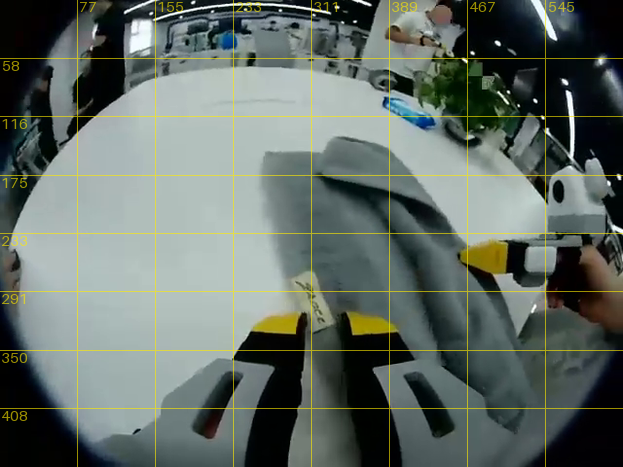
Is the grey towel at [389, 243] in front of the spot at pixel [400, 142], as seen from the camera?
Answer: Yes.
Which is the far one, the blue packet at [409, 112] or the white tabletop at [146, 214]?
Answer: blue packet
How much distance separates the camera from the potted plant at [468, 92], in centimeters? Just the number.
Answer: 41.8
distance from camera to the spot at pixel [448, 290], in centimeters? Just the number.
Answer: 12.0
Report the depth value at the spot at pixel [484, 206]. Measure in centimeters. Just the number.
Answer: 30.2
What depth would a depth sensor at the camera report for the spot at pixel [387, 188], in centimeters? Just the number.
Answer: 17.1
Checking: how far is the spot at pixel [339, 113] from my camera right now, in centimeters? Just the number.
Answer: 38.5
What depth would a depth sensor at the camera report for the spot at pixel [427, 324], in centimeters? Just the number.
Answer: 11.7
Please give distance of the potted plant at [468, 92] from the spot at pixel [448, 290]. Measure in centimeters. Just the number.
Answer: 66.9
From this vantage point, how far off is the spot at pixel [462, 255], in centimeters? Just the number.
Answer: 14.3
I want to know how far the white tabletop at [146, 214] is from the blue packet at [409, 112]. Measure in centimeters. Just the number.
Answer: 65.5
